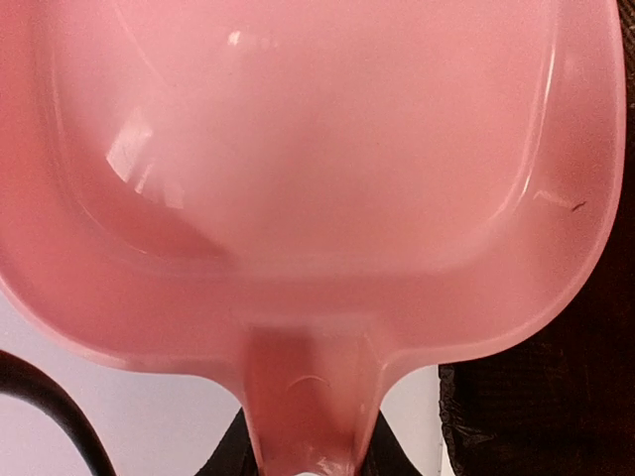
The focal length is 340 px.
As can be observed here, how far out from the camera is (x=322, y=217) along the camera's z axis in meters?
0.07

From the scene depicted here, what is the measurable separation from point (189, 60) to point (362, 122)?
39 mm

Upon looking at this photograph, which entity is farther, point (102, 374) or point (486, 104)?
point (102, 374)

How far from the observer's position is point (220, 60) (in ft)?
0.20

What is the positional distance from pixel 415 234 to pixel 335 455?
2.07 inches

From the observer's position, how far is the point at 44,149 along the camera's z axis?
6.5 cm

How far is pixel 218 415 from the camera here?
1.237 feet

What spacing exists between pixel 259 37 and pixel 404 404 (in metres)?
0.56

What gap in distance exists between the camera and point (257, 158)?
7.0cm

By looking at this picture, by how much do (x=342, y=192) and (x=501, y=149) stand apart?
0.130ft

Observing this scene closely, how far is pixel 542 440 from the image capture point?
114 mm

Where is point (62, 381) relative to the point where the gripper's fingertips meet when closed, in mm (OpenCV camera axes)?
(-299, 129, 215)

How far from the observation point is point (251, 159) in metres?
0.07

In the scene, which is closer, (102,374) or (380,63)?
(380,63)

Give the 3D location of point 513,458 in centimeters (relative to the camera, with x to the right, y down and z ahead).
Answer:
(9.6, 10.6, 11.2)

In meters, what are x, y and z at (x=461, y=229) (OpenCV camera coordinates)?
(0.037, -0.001, 0.075)

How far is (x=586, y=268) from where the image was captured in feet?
0.17

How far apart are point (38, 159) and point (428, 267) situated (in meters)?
0.10

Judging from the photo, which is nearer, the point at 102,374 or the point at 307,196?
the point at 307,196

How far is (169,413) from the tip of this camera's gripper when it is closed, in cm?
35.4

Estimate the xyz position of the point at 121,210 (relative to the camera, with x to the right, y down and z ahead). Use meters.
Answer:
(-0.045, -0.005, 0.073)

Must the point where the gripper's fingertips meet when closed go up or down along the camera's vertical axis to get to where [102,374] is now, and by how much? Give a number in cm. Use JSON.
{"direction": "down", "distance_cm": 12.2}

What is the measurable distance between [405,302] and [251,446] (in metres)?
0.04

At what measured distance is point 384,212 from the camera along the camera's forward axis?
2.89 inches

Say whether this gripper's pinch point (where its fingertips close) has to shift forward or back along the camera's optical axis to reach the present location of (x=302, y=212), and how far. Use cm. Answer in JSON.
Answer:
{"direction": "back", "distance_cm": 1.9}
